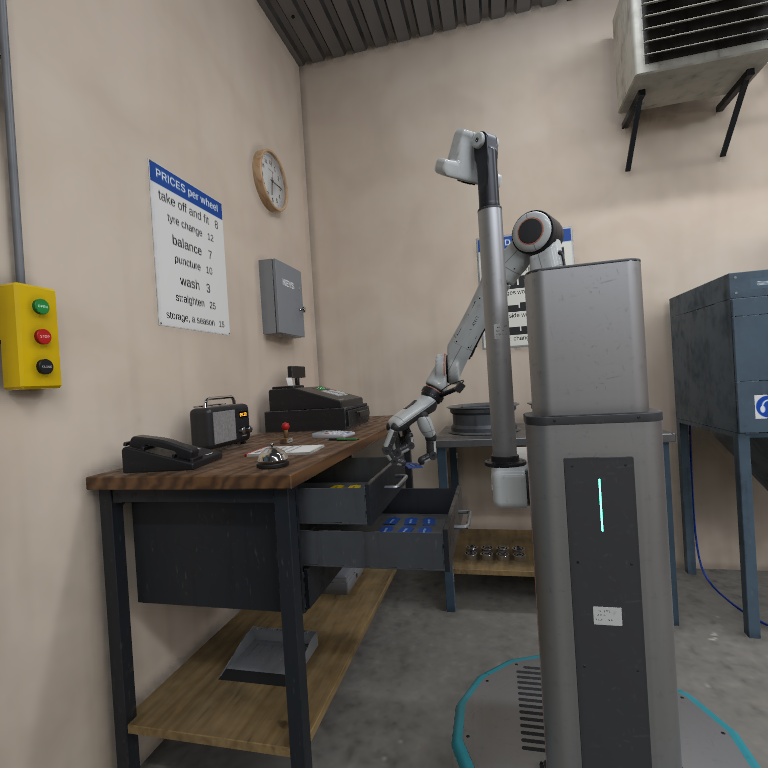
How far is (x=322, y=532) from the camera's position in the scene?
1.169 meters

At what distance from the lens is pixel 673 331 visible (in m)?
2.328

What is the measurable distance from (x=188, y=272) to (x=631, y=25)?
2227 mm

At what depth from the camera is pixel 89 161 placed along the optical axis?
4.243 feet

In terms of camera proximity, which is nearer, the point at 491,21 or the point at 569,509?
the point at 569,509

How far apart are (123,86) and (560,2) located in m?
2.373

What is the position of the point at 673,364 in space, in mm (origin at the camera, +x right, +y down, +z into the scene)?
(1499, -101, 2354)

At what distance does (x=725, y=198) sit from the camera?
2324mm

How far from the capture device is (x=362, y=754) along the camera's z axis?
52.43 inches

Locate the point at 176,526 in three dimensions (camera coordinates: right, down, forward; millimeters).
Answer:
(-573, 393, 1256)

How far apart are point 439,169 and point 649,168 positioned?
2.019 m

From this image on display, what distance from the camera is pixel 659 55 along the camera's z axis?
2.008 metres

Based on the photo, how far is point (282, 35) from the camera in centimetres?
259.6

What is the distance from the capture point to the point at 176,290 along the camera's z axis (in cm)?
161.5

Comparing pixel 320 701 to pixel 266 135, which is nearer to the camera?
pixel 320 701

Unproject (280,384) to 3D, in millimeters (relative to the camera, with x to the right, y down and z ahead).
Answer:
(-537, 3, 2359)

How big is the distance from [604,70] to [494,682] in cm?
291.0

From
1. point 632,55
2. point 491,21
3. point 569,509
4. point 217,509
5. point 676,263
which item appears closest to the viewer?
point 569,509

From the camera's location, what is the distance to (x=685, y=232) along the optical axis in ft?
7.777

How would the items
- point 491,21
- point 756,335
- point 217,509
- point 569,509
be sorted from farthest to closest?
point 491,21
point 756,335
point 217,509
point 569,509

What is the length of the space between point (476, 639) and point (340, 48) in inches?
127.65

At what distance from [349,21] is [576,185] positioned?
5.093 feet
